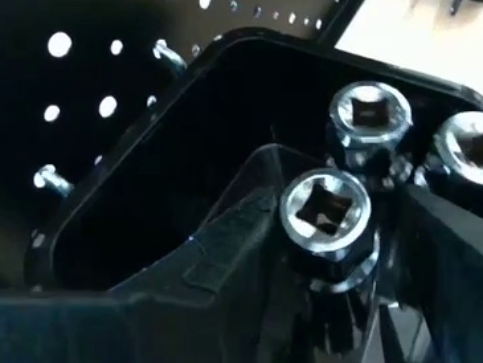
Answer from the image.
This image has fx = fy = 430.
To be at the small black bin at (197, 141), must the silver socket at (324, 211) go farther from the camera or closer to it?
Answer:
Farther
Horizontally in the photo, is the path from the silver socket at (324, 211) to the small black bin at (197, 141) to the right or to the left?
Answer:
Left
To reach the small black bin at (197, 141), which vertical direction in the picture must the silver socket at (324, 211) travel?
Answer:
Up
